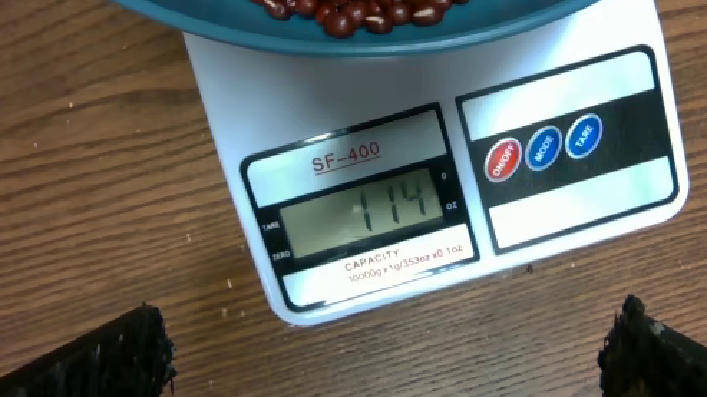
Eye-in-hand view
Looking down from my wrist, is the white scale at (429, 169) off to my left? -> no
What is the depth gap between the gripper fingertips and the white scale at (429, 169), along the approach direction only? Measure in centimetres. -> 6.9 centimetres
